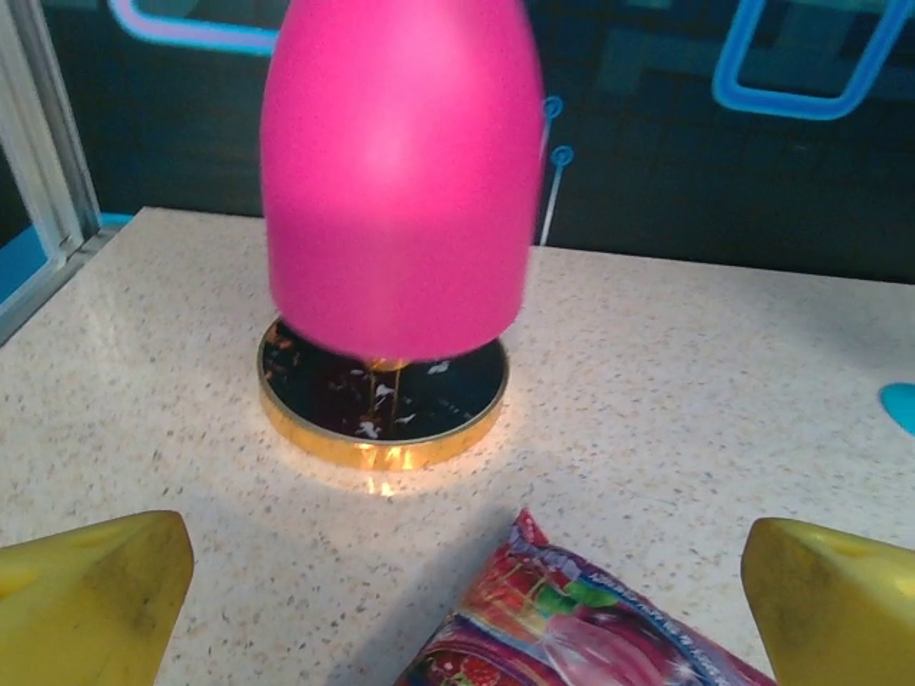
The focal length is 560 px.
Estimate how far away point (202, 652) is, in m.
0.221
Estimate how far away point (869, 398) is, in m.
0.405
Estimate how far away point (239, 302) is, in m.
0.411
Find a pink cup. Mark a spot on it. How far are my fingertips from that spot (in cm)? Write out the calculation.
Where the fingertips would meet: pixel (465, 546), depth ≈ 9.3 cm
Pink cup: pixel (401, 172), depth ≈ 13.2 cm
Forward = object depth - fingertip depth = 13.2 - 9.3 = 3.9 cm
Right of the fingertips ≈ -1.5 cm
Down from the fingertips ≈ -7.5 cm
Distance = √(forward² + right² + down²) = √(3.9² + (-1.5)² + (-7.5)²) = 8.6 cm
